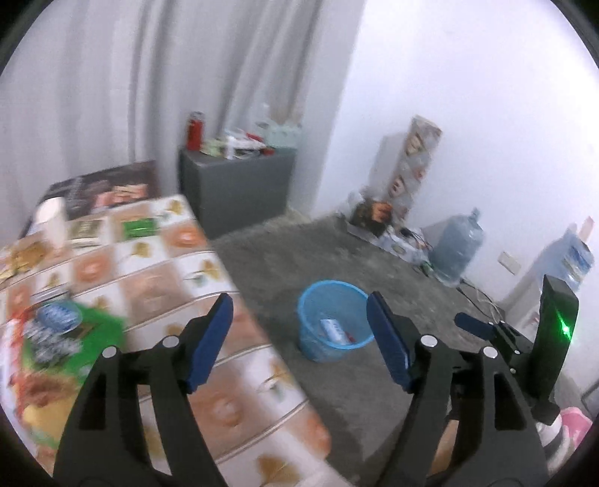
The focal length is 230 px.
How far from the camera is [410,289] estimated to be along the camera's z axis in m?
1.128

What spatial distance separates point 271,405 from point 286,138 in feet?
3.949

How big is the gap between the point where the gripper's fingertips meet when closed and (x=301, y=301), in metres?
0.554

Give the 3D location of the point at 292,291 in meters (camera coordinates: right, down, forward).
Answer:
(-0.034, 0.226, 0.974)

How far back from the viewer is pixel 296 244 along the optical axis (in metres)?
1.243

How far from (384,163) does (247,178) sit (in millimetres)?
1030

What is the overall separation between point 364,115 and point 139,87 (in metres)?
1.211

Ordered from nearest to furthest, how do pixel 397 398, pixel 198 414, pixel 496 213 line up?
pixel 198 414
pixel 397 398
pixel 496 213

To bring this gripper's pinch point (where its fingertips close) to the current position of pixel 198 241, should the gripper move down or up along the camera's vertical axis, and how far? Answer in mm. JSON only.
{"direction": "up", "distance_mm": 29}

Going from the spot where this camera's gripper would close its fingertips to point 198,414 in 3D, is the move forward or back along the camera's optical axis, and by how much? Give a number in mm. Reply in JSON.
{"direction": "forward", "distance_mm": 43}

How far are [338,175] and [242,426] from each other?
1397 mm

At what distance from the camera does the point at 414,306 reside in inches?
40.29

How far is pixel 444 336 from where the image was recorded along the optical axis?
0.886m

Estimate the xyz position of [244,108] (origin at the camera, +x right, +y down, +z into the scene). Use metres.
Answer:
(-0.325, -0.753, 1.154)

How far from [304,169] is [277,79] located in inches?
23.82

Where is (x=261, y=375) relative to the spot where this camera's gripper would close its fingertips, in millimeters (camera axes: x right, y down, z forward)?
(-47, 130, 109)

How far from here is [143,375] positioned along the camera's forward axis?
5.7 cm

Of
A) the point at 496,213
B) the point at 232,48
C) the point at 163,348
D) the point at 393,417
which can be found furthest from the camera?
the point at 496,213

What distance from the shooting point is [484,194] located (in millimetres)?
1070

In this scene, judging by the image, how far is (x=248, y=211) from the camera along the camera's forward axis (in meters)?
1.201

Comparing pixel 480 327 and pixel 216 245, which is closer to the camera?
pixel 480 327

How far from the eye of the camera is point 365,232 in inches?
54.00

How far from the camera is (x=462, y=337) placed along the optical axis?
0.890 m

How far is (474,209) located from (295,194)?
113.4cm

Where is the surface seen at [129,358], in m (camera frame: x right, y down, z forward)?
(-0.066, 0.046, 0.061)

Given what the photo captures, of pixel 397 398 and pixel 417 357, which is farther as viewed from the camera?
pixel 397 398

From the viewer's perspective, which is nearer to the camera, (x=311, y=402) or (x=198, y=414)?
(x=198, y=414)
